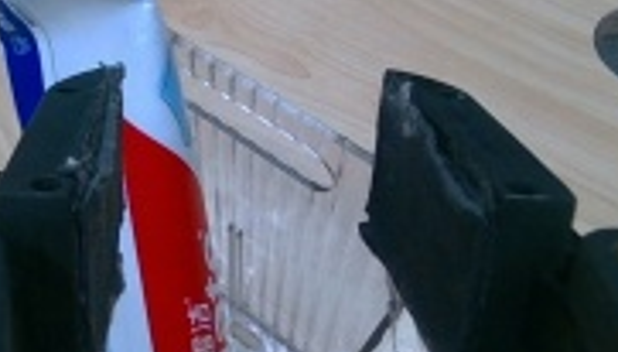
**Question:** Report the depth value at the point at 612,326.
**Answer:** Roughly 6.8 centimeters.

**Question:** Report the depth value at the point at 411,350.
**Answer:** Roughly 25.4 centimeters.

**Question:** Report the depth value at the point at 336,230.
**Answer:** Roughly 18.5 centimeters.

**Question:** Report the depth value at the point at 32,35.
**Answer:** Roughly 15.7 centimeters.

**Question:** Report the depth value at the point at 517,73.
**Answer:** Roughly 31.8 centimeters.

**Question:** Report the depth value at the point at 264,258.
**Answer:** Roughly 21.8 centimeters.

**Question:** Along the viewing direction, how far away is the point at 602,25?
**Answer:** Roughly 33.8 centimeters.

**Question:** How much is the distance from the point at 411,350 to the point at 264,258?
**Answer:** Roughly 6.6 centimeters.

